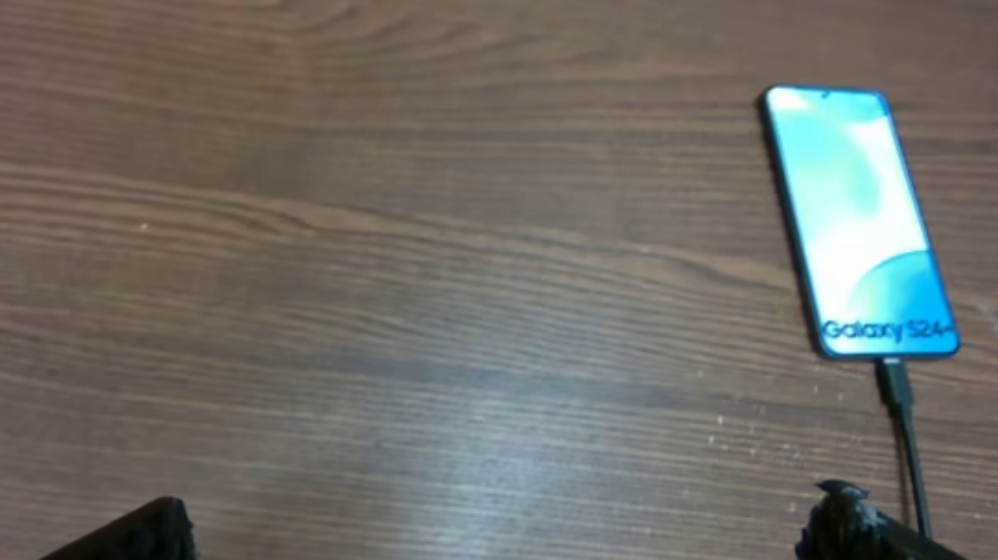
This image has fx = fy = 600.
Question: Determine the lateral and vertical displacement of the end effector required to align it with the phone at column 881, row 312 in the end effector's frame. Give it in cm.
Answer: Shift 19.7 centimetres to the right and 5.4 centimetres down.

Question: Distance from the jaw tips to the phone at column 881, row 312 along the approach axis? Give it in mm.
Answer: Roughly 195 millimetres.

